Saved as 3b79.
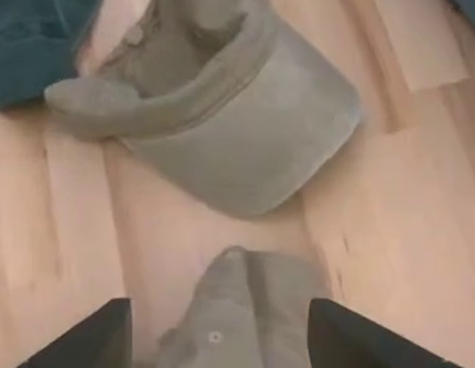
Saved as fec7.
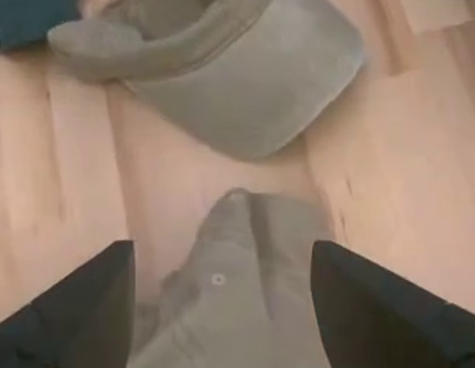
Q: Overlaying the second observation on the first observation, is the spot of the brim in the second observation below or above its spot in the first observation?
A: above
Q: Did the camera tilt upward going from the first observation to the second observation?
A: no
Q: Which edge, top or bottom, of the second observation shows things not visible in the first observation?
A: bottom
